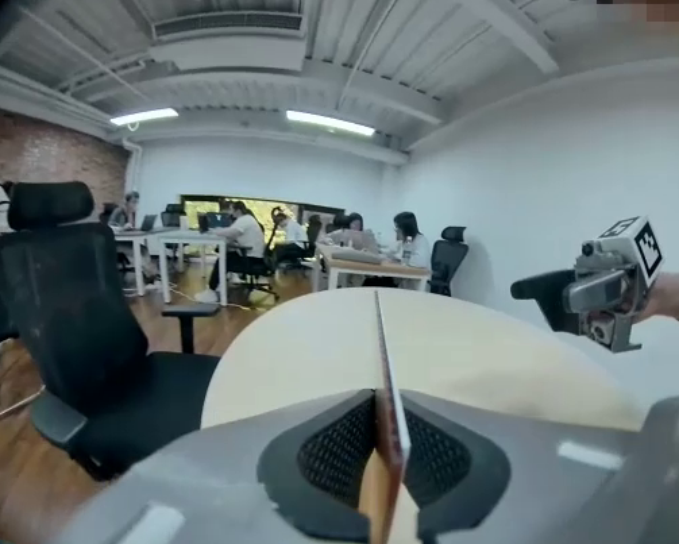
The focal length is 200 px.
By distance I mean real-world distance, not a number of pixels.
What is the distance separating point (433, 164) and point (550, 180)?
5.717ft

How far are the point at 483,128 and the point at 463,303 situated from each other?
7.091ft

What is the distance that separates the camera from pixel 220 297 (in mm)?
2070

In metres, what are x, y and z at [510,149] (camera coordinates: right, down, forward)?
(1.516, -1.185, 1.349)

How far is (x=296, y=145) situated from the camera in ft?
11.895

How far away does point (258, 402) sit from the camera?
0.743ft

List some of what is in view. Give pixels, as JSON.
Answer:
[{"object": "card stand", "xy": [385, 401]}]

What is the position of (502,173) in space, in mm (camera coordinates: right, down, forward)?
(1474, -963, 1457)

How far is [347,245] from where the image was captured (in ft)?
6.365

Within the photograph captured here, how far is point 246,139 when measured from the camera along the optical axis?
3442 millimetres

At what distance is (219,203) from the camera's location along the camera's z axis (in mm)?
3758

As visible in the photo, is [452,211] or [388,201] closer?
[452,211]

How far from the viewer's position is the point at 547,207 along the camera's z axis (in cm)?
105.2

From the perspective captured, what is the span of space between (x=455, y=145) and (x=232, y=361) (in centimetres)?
296.6

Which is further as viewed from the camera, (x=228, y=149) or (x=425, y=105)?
(x=228, y=149)

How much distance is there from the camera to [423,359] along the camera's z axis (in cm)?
36.3

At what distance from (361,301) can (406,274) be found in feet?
2.845

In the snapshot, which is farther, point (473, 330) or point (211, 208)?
point (211, 208)
